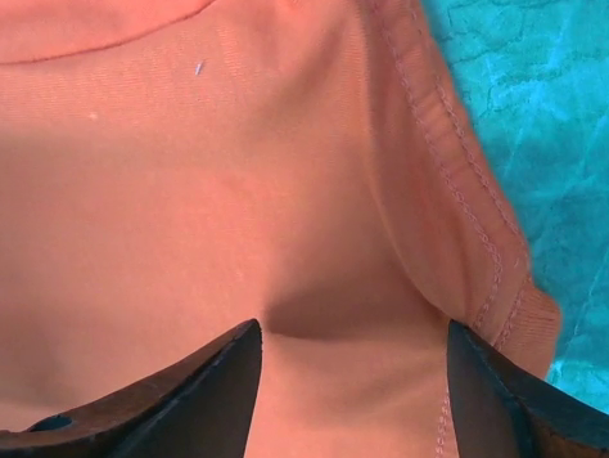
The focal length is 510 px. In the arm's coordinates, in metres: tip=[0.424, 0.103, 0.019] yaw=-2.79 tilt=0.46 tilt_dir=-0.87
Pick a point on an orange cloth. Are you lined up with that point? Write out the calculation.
Orange cloth: at (195, 149)
Going straight down, the gripper lands at: (354, 326)
Gap right in the image ≈ -0.043 m
Gap up in the image ≈ 0.052 m
Image right, in the arm's axes = (cos(yaw), sin(yaw)) = (cos(-2.79), sin(-2.79)) = (-0.939, -0.344)
Image up, in the arm's axes = (-sin(yaw), cos(yaw)) = (0.344, -0.939)
Move = gap right × image right + gap up × image up = -0.043 × (-0.939, -0.344) + 0.052 × (0.344, -0.939) = (0.058, -0.034) m
Target = tip + move = (0.424, 0.103) + (0.058, -0.034) = (0.482, 0.069) m
Distance to move = √(0.058² + (-0.034)²) = 0.067 m
Lined up (within 0.02 m)? 0.067 ≥ 0.02, so no
